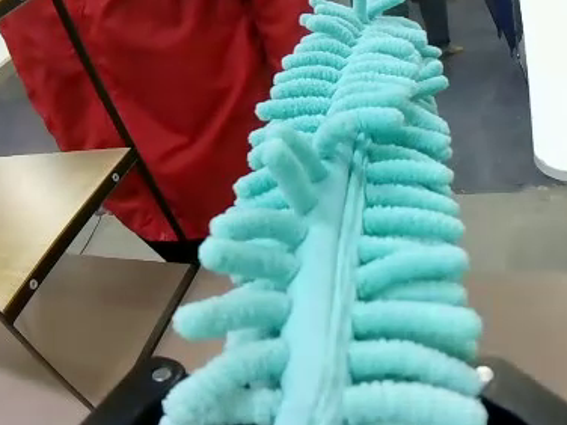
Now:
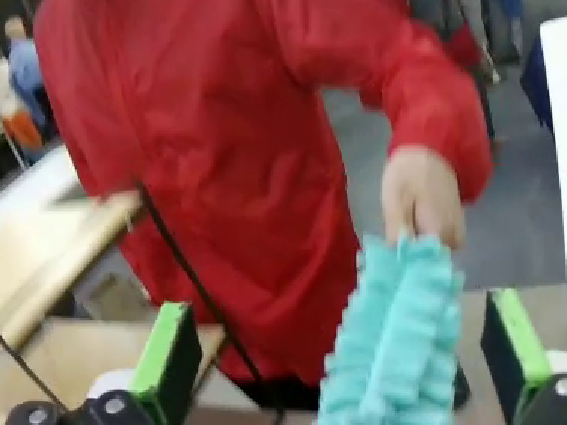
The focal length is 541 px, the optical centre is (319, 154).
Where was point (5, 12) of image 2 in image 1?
out of view
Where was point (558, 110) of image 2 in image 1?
out of view
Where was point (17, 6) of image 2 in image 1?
out of view
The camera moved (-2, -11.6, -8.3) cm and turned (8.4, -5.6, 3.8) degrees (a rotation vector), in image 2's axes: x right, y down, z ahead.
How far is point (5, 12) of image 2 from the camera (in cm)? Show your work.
In image 1: out of view, so can't triangulate
Depth by eye ~ 652.0 cm
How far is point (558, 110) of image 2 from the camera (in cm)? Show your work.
In image 1: out of view, so can't triangulate
Depth by eye ~ 104.3 cm
